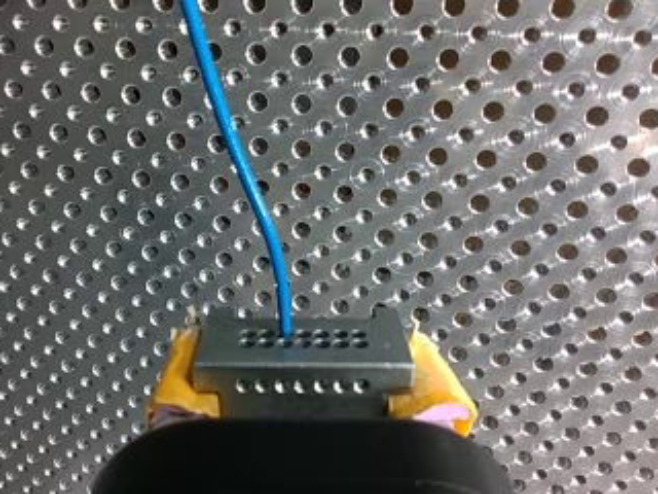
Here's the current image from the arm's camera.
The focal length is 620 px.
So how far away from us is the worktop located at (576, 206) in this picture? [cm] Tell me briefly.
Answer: Around 27.7 centimetres.
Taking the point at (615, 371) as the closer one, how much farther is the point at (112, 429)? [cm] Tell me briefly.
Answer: About 7.0 centimetres further away.
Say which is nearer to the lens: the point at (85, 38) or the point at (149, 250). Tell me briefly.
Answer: The closer one is the point at (85, 38).
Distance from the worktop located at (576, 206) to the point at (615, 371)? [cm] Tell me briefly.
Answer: They're about 8.7 centimetres apart.
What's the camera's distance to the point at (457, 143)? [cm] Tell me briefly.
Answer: Around 27.0 centimetres.
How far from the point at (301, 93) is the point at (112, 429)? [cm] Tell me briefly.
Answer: I'd say 24.0 centimetres.
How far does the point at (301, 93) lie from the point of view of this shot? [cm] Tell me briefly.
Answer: I'd say 27.1 centimetres.
